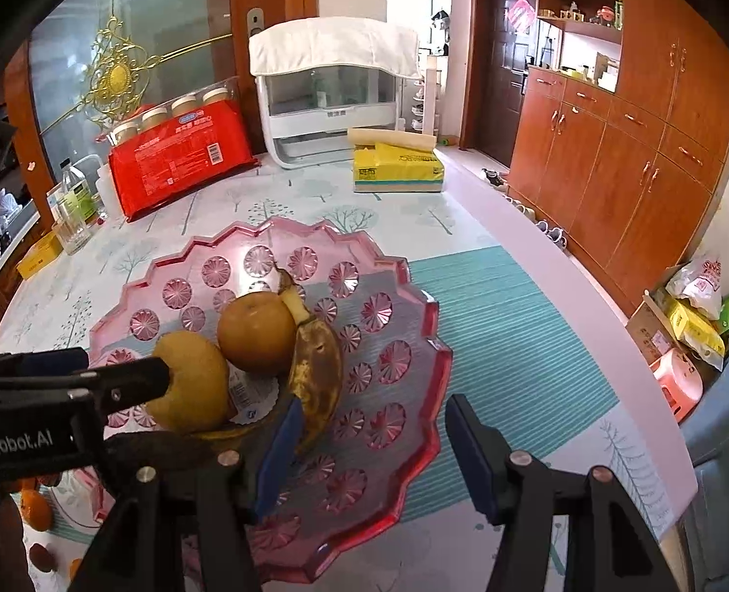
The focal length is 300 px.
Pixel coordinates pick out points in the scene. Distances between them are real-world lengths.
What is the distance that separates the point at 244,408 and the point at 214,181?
1.655ft

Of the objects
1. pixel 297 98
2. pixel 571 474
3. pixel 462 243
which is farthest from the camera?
pixel 297 98

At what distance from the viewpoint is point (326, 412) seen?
167mm

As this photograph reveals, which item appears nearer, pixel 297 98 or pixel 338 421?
pixel 338 421

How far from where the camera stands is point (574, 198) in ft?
4.609

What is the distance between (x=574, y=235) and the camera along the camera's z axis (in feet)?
4.850

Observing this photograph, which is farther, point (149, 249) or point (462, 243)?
point (149, 249)

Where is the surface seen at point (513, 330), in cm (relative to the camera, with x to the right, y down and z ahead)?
(13.7, 3.0, 24.9)

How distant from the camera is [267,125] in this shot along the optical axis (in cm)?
44.6

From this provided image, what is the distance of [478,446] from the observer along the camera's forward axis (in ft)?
0.260

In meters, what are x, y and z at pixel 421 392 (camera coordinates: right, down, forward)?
(0.030, 0.051, 0.149)

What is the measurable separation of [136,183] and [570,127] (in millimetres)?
1990

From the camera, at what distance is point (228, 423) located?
0.189m

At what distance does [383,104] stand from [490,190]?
250 millimetres

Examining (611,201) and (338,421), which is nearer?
(338,421)

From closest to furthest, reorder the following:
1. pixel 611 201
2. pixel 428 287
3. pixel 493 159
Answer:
1. pixel 428 287
2. pixel 611 201
3. pixel 493 159

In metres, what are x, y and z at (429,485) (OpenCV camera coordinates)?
(0.042, 0.123, 0.163)

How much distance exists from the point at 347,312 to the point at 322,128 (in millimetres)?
394

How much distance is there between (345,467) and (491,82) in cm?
336.0

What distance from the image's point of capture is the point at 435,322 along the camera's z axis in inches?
6.69

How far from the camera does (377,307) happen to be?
0.696 ft

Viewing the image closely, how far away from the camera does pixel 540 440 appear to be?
17.5 cm

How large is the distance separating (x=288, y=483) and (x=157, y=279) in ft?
0.682
